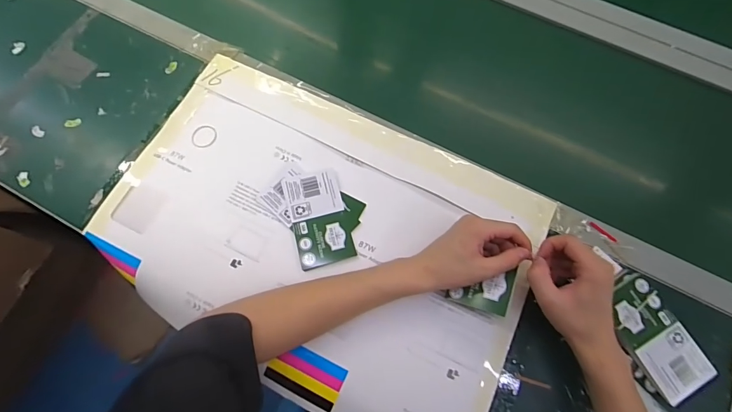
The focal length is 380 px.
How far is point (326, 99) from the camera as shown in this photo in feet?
1.86

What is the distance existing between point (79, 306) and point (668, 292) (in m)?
1.41

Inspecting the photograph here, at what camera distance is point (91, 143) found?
1.799ft

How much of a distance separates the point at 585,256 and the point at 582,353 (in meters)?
0.10

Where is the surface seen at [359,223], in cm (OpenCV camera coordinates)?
(-0.8, 2.2, 50.8)

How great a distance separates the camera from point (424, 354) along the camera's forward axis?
45.7cm

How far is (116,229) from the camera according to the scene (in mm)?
504

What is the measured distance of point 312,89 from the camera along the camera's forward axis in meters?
0.56

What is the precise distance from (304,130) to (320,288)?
0.806 ft

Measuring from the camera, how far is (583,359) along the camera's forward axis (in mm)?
405

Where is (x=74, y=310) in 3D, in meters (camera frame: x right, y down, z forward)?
(-0.869, 0.308, 1.155)

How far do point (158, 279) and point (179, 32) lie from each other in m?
0.39

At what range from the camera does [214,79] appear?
0.57 meters

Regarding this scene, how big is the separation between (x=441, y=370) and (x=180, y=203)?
1.282 ft

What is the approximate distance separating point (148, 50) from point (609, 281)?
702 millimetres

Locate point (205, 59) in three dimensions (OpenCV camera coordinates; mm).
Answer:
(-249, -227, 589)

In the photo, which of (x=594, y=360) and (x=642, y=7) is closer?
(x=594, y=360)

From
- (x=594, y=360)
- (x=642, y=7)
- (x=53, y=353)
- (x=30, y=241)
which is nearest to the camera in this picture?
(x=594, y=360)

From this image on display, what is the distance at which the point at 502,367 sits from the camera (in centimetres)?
44.9

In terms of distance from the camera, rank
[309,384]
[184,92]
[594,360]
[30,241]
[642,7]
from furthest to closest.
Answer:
[642,7] → [30,241] → [184,92] → [309,384] → [594,360]

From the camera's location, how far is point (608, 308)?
403 mm

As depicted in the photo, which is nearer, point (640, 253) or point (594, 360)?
point (594, 360)

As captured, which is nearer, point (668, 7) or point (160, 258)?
point (160, 258)
